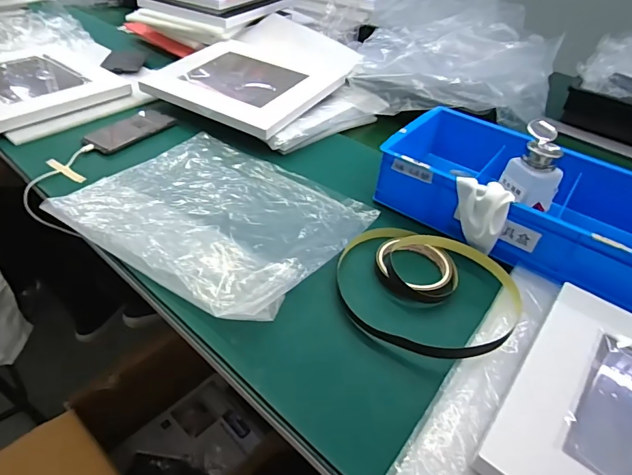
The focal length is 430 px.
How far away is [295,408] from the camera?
1.246 ft

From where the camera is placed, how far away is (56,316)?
127.0 centimetres

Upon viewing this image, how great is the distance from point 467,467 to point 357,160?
0.46 m

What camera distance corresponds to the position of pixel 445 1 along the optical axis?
1.09 m

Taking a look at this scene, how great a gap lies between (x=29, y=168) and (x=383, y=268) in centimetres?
52.0

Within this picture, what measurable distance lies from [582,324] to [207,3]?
0.90 meters

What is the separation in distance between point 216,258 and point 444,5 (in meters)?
0.96

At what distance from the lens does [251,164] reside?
0.67 meters

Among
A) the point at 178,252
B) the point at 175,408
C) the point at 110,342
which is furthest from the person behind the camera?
the point at 110,342

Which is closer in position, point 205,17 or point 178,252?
point 178,252

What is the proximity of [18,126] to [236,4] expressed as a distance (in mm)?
492

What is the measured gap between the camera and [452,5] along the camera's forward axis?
3.578 feet

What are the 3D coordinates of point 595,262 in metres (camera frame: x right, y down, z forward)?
(0.308, 0.027, 0.487)

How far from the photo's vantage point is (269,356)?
42.1 centimetres

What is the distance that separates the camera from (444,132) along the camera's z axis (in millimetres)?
714

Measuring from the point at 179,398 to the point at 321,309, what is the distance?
74.3 centimetres

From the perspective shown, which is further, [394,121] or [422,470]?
[394,121]

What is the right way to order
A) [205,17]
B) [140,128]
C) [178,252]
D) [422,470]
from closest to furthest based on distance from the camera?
1. [422,470]
2. [178,252]
3. [140,128]
4. [205,17]

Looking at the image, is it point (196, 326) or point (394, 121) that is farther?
point (394, 121)

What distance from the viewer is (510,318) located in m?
0.45

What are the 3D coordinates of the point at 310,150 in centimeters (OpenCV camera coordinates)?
(-1.1, -14.6, 71.4)

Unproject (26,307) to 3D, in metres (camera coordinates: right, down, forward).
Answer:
(-0.881, 0.211, 1.270)

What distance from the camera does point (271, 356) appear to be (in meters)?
0.42
